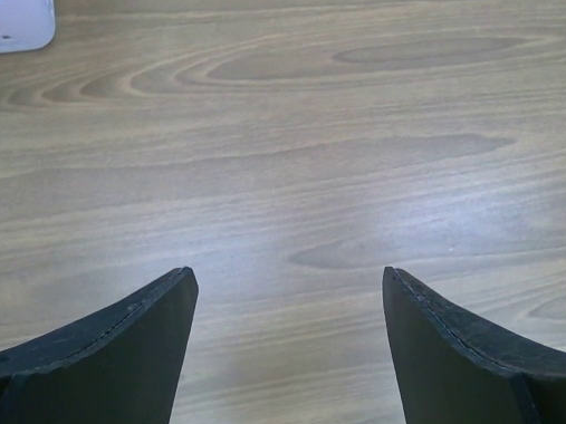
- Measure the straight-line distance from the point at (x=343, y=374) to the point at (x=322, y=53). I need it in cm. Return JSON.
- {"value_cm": 23.5}
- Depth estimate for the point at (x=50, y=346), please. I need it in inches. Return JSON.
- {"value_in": 3.3}
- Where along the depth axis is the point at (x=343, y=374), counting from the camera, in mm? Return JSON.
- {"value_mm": 291}
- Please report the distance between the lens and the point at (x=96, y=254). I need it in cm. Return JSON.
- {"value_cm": 30.4}
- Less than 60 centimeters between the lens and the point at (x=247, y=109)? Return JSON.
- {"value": true}
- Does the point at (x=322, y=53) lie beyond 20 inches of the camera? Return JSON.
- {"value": false}
